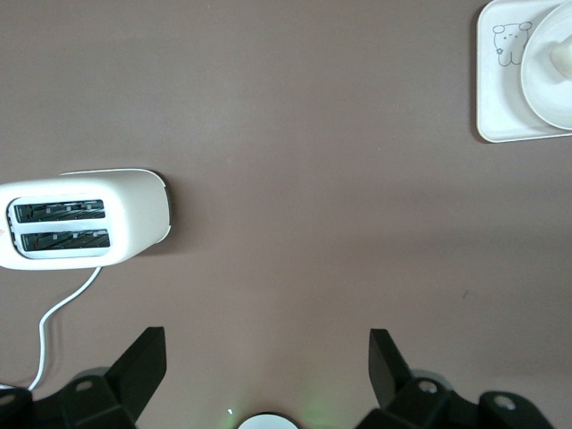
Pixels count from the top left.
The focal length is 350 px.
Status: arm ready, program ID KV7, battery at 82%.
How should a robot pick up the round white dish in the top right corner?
Gently, by its rim, keeping it level
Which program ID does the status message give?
The program ID is KV7.
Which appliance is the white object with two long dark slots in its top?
It is a toaster.
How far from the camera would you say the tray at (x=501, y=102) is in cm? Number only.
56.8
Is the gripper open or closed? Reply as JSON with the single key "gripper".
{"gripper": "open"}
